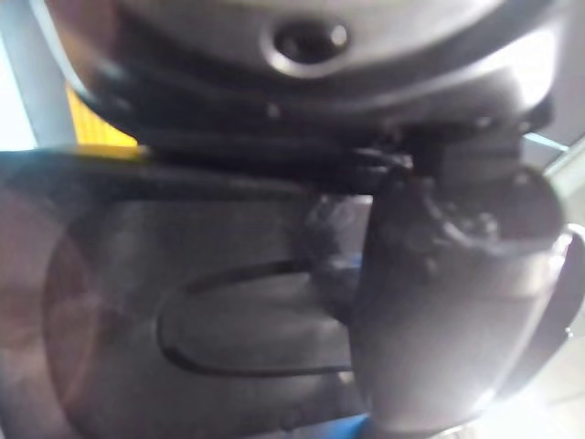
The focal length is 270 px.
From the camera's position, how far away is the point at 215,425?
0.081 meters

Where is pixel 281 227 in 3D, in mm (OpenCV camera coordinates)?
(-6, -2, 74)

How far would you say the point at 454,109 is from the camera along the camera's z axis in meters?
0.046

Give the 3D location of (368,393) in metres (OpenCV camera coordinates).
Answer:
(0.015, 0.036, 0.062)

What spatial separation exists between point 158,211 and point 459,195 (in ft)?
0.224

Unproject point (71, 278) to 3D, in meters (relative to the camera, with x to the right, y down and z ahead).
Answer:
(-0.061, 0.012, 0.071)

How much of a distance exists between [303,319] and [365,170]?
46 mm

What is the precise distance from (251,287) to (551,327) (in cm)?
7.3

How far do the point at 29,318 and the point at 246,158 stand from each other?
0.226 ft

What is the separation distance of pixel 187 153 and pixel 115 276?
39 millimetres

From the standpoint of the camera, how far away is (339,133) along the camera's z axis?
0.053 meters

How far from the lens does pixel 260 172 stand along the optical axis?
6.8 centimetres

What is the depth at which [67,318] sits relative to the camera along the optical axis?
0.071 meters

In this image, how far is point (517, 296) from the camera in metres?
0.043

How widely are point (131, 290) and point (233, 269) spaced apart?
0.028m

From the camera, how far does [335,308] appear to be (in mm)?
81

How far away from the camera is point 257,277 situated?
0.251 feet

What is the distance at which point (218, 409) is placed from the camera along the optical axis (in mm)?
81
